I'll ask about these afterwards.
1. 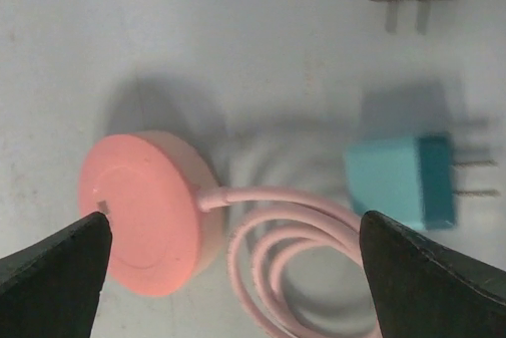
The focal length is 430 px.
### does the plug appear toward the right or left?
right

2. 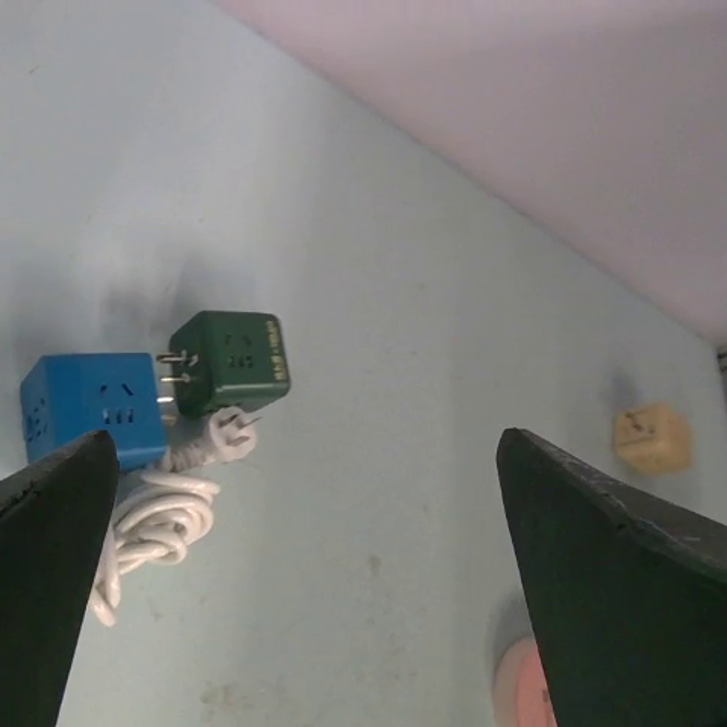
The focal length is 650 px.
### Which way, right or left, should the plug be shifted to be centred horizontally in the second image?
right

